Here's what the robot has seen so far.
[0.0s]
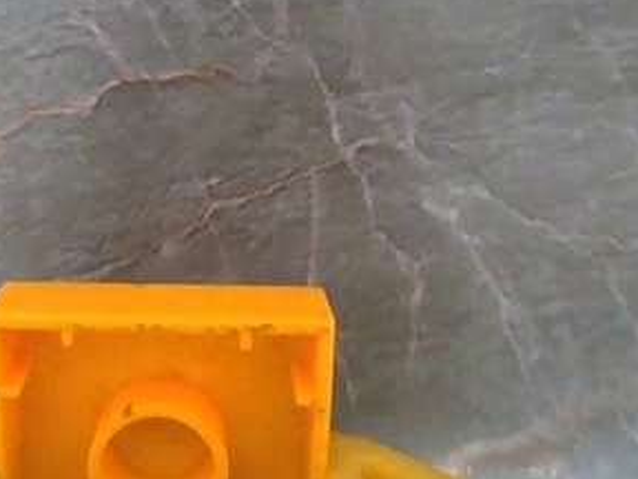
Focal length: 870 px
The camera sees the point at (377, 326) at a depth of 10.9 centimetres.
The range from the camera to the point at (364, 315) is 10.9 centimetres.
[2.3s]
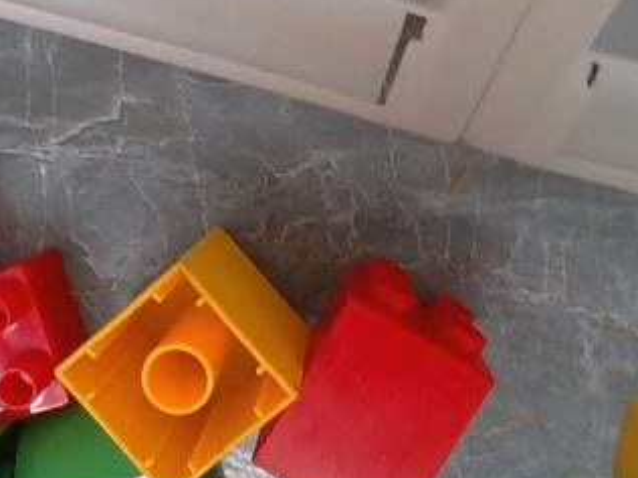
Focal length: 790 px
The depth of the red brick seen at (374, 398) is 15.3 centimetres.
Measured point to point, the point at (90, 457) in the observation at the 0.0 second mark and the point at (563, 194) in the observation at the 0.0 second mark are 6.2 centimetres apart.
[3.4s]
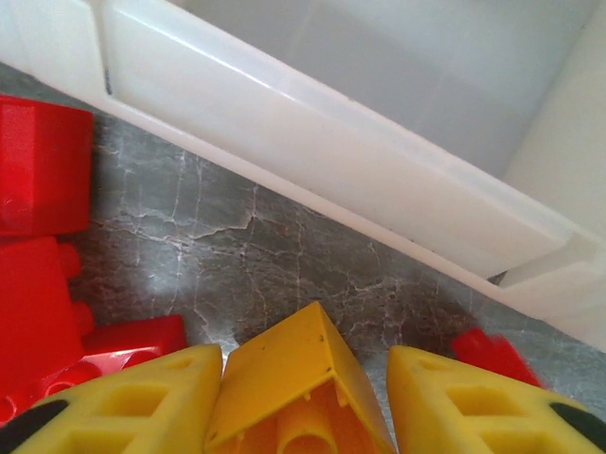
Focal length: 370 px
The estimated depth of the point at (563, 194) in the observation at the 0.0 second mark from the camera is 10.6 centimetres.
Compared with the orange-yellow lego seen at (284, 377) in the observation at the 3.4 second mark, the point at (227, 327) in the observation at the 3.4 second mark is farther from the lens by 3.4 centimetres.
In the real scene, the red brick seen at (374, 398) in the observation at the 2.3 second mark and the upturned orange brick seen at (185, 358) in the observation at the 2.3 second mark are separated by 3.6 centimetres, point to point.
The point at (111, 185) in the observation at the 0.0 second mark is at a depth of 10.2 centimetres.
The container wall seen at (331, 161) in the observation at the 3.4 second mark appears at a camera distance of 6.8 centimetres.
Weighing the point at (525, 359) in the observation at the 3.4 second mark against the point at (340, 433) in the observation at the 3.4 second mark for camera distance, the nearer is the point at (340, 433) in the observation at the 3.4 second mark.
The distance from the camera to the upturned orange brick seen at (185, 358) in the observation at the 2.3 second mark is 15.2 centimetres.
